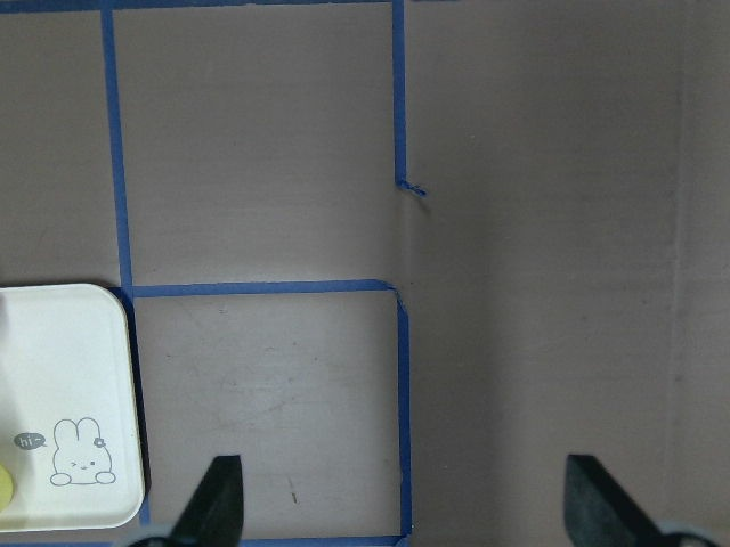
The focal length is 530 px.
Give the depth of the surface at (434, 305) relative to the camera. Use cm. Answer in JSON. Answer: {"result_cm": 46.3}
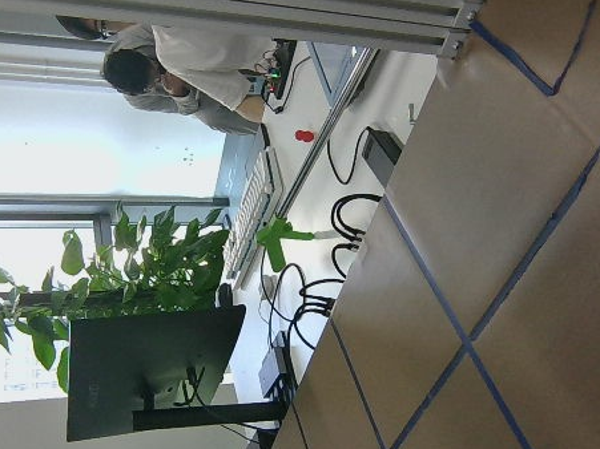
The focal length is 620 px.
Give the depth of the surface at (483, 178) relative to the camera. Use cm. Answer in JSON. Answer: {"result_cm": 61.8}
